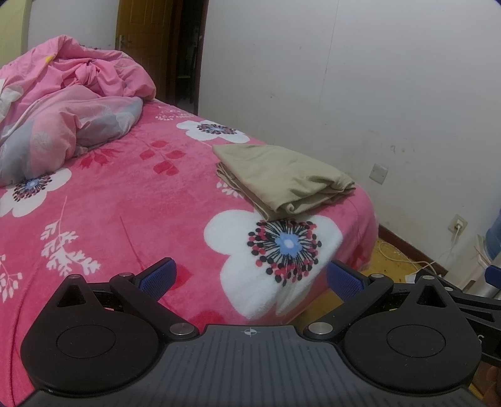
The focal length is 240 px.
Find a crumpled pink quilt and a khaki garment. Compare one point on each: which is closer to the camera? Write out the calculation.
Crumpled pink quilt: pixel (72, 103), depth ~ 46.2 cm
Khaki garment: pixel (283, 178), depth ~ 40.3 cm
Depths: 40.3 < 46.2
Answer: khaki garment
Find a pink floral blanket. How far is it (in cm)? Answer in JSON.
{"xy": [125, 225], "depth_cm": 33.1}
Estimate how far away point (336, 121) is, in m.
1.152
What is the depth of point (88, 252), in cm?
27.3
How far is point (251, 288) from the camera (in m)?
0.281
